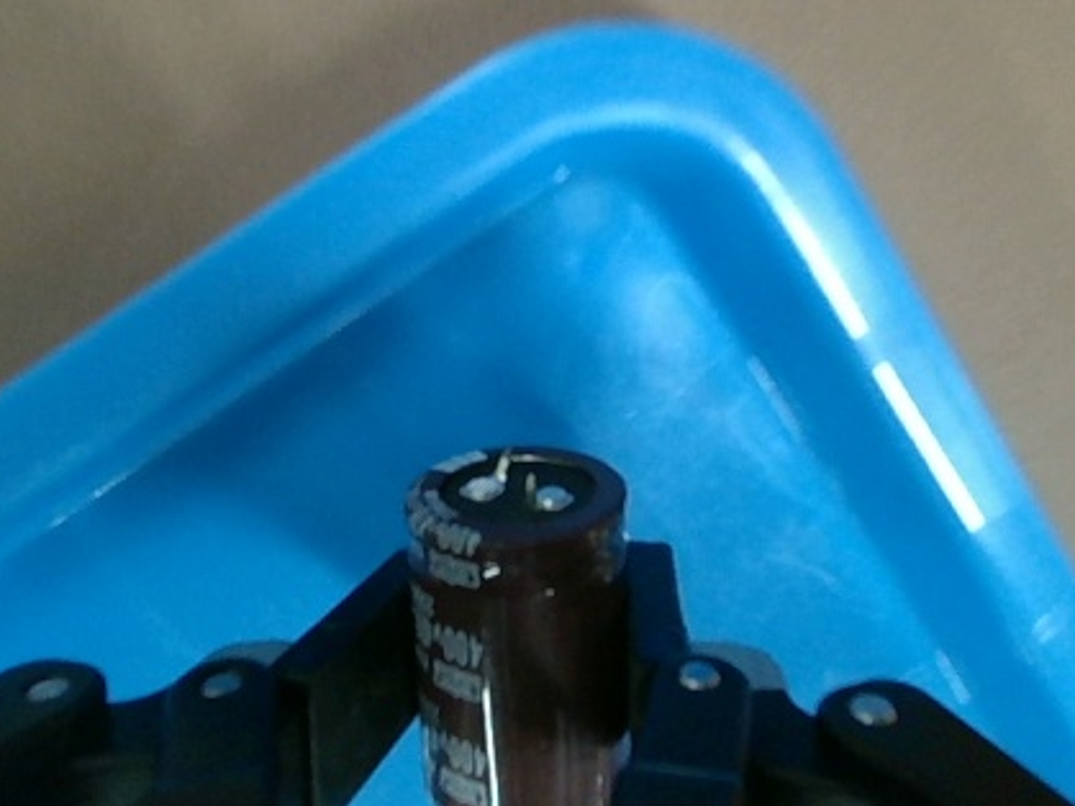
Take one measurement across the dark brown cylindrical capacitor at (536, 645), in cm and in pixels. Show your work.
True size ≈ 2.7 cm
Opposite edges: (416, 647), (624, 644)
Size in the image = sqrt((624 - 416)^2 + (647 - 644)^2) = 208 px
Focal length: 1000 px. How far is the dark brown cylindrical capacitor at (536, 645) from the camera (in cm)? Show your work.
Distance from the camera = focal length * true size / size in the image = 1000 * 2.7 / 208 = 13.0 cm
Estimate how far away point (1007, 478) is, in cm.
15.8
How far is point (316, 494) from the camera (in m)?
0.170
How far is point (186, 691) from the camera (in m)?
0.109
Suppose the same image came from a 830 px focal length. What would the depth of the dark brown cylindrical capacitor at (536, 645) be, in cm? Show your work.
Distance from the camera = focal length * true size / size in the image = 830 * 2.7 / 208 = 10.8 cm
